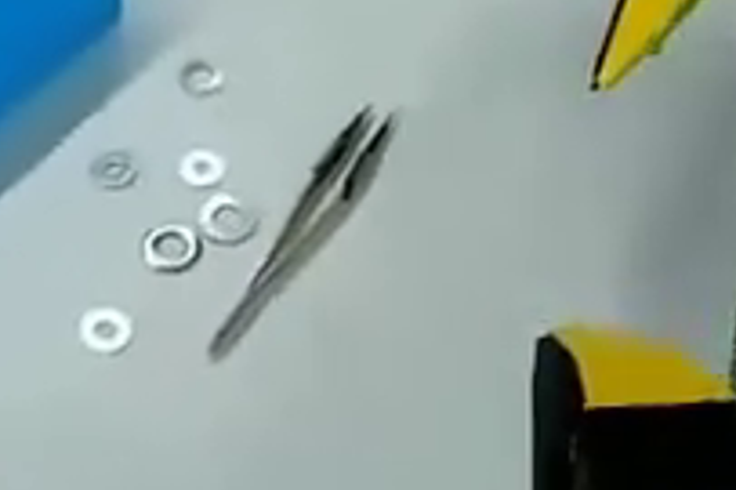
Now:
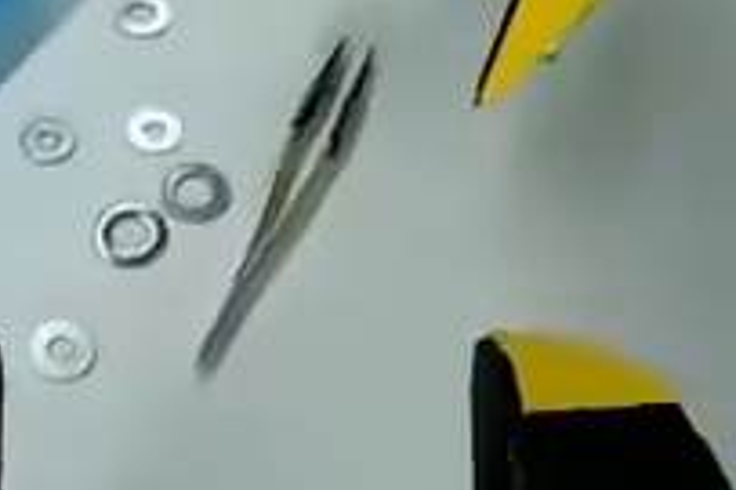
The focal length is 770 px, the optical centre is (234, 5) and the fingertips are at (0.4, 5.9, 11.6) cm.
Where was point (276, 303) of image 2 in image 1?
[283, 311]
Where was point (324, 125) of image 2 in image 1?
[341, 174]
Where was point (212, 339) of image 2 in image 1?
[227, 334]
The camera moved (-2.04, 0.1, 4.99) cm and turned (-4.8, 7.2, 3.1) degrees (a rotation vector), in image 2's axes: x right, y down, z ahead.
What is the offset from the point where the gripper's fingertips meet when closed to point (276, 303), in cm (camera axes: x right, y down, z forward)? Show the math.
Match in image 1: (283, 311)
Lens distortion: noticeable, but triangulation still works here
Without the rotation = (283, 311) rotated by (4.8, -7.2, -3.1) degrees = (200, 238)
Parallax in x = 200 - 276 = -76 px
Pixels from centre = 200 - 234 = -34 px
Depth = (focal length * move right - pixels from centre * move ahead) / parallax = (770 * (-2.04) - (-34) * 4.99) / (-76) = (-1570.8 - (-169.66)) / (-76) = -1401.14 / (-76) = 18.4 cm
Right of the camera ≈ 1.1 cm
Down from the camera ≈ 7.5 cm
From the fingertips = (right, down, depth) - fingertips = (1.1, 7.5, 18.4) - (0.4, 5.9, 11.6) = (0.7, 1.6, 6.8) cm
Is that point where the fingertips would close? no
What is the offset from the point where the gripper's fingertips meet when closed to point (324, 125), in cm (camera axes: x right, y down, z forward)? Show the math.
Match in image 1: (341, 174)
Lens distortion: small
Without the rotation = (341, 174) rotated by (4.8, -7.2, -3.1) degrees = (250, 103)
Parallax in x = 250 - 324 = -74 px
Pixels from centre = 250 - 234 = 16 px
Depth = (focal length * move right - pixels from centre * move ahead) / parallax = (770 * (-2.04) - 16 * 4.99) / (-74) = (-1570.8 - 79.84) / (-74) = -1650.64 / (-74) = 22.3 cm
Right of the camera = (x - centre x) * depth / focal length = (324 - 234) * 22.3 / 770 = 2.6 cm
Down from the camera = (y - centre y) * depth / focal length = (125 - 5) * 22.3 / 770 = 3.5 cm
From the fingertips = (right, down, depth) - fingertips = (2.6, 3.5, 22.3) - (0.4, 5.9, 11.6) = (2.2, -2.4, 10.7) cm
Is that point where the fingertips would close? no
